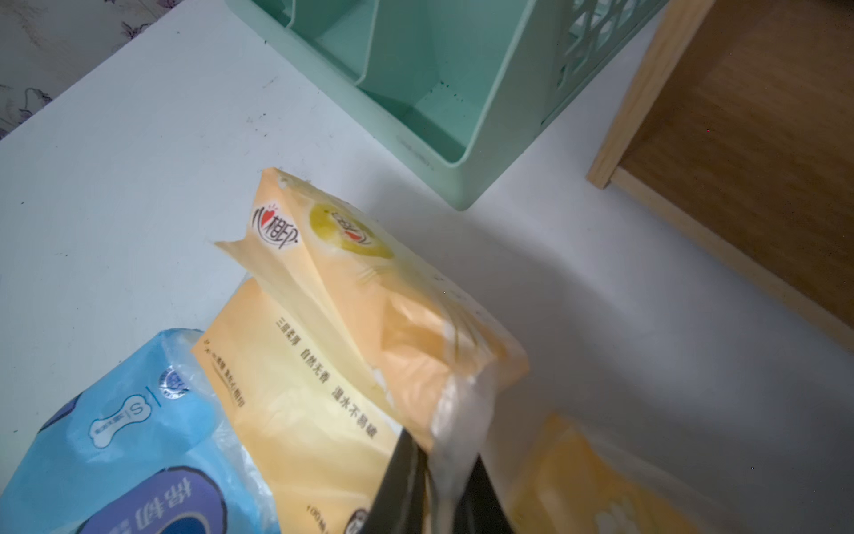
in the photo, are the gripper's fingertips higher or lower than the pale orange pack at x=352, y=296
lower
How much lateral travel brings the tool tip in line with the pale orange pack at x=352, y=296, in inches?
left by 0.9 in
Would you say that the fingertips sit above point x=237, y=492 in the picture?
yes
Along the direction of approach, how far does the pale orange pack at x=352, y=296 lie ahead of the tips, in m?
approximately 0.012 m
